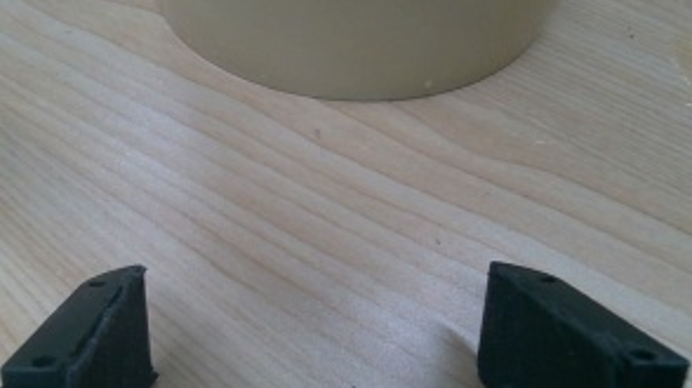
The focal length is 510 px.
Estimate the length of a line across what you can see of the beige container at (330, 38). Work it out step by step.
Actual span ≈ 10.3 cm
Edge pixels: (182, 38), (533, 38)
Apparent span = 533 - 182 = 351 px
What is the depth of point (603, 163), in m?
0.13
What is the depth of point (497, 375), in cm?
9.2
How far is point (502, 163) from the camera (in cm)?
13.3
